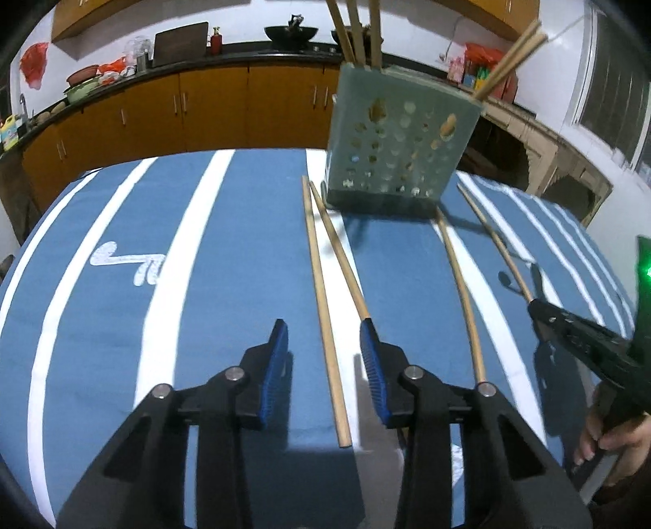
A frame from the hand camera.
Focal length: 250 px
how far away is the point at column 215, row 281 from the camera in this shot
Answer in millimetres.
About 176 millimeters
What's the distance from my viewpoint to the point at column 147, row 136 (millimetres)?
About 1065 millimeters
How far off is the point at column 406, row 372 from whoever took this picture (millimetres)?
About 76 millimeters
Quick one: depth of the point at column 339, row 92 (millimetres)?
About 170 millimeters
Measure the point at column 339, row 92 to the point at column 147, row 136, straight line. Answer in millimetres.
About 1534 millimeters
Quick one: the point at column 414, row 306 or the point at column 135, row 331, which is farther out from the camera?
The point at column 414, row 306
